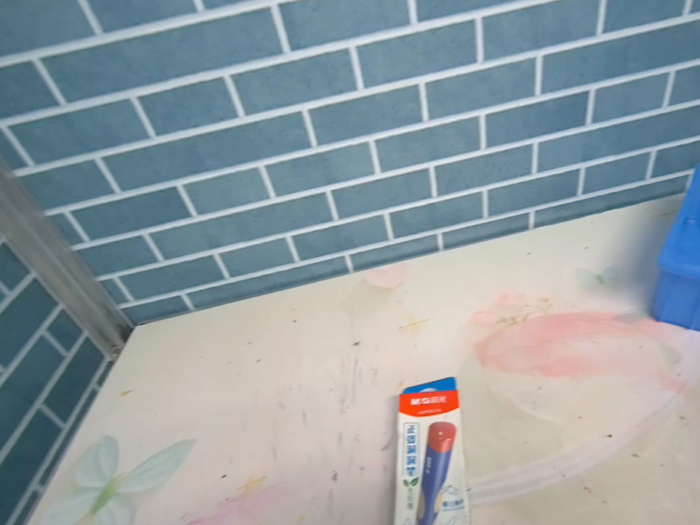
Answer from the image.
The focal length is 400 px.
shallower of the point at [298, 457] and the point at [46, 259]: point at [298, 457]
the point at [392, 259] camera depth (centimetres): 53
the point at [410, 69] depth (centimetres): 42
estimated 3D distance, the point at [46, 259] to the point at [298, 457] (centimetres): 38
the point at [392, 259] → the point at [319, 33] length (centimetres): 24
